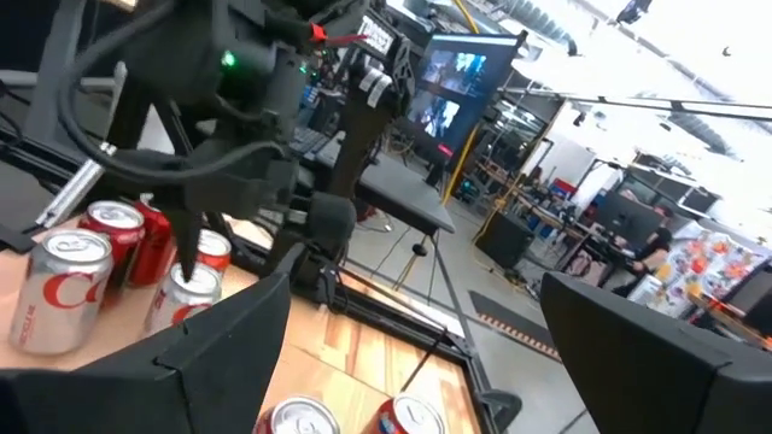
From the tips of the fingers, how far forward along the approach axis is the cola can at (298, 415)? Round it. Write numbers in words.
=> Twelve centimetres
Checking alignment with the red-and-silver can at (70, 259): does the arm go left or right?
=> Left
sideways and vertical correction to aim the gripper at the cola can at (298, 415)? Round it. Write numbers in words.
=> Seven centimetres to the left and eighteen centimetres down
